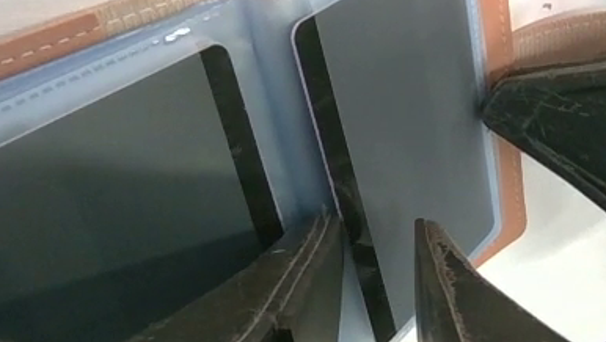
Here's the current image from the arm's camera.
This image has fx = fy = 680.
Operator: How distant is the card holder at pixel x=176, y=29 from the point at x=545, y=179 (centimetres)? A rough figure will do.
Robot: It's about 14 centimetres.
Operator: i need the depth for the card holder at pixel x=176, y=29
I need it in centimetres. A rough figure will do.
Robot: It's 12 centimetres away.
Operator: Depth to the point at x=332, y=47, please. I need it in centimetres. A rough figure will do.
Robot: It's about 14 centimetres away.
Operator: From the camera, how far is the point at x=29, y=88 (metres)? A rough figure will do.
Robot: Close to 0.11 metres.
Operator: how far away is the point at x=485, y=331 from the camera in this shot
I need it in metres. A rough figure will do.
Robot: Roughly 0.08 metres.
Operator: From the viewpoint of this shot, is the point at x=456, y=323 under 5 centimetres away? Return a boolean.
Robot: false
